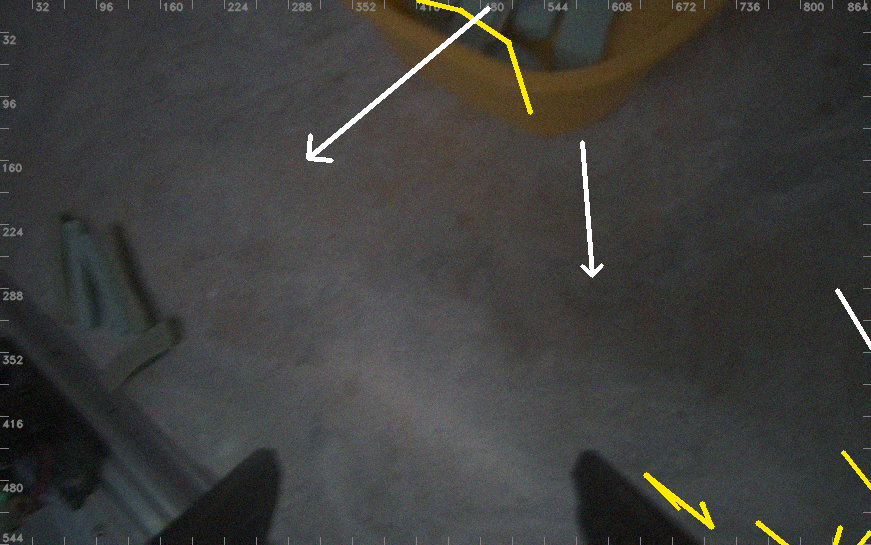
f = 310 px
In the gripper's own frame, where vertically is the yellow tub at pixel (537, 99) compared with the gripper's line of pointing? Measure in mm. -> up 95
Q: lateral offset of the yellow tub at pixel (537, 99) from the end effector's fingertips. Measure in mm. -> right 39
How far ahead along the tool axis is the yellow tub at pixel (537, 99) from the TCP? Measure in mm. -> 60
